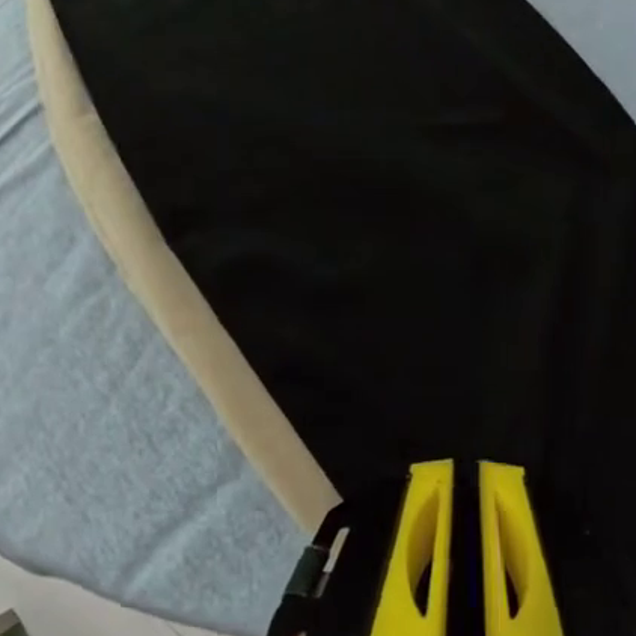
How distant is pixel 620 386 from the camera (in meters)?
0.179

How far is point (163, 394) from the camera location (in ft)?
0.676

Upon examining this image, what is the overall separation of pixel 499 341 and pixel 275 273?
0.110m

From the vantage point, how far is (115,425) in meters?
0.204

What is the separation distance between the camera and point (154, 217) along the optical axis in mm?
224

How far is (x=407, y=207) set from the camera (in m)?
0.216

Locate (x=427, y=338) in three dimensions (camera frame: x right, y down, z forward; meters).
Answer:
(0.050, 0.009, 0.194)

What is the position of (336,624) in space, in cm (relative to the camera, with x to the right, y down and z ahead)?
(0.0, 5.5, 6.5)

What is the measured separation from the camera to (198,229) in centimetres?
21.9

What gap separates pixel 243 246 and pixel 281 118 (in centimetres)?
8.0

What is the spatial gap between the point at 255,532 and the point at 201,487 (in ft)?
0.110

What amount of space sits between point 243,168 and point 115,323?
0.098 m

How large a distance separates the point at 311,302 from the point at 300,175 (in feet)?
0.228

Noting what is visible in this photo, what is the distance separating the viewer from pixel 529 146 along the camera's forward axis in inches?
8.90

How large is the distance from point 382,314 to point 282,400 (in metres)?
0.059

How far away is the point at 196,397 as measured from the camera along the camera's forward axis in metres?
0.204

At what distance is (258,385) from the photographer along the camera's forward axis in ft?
0.600

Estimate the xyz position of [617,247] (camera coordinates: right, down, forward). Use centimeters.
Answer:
(15.9, -5.2, 20.4)
